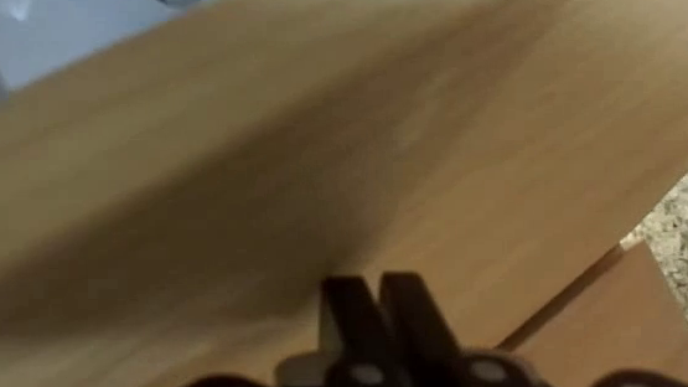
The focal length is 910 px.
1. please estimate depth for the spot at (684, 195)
1151mm.
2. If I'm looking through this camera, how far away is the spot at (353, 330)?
144mm.
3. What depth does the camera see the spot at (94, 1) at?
785mm.
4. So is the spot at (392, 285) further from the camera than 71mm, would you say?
Yep.
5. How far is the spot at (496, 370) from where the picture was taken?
131mm.
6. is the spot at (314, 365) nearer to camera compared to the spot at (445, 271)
Yep.
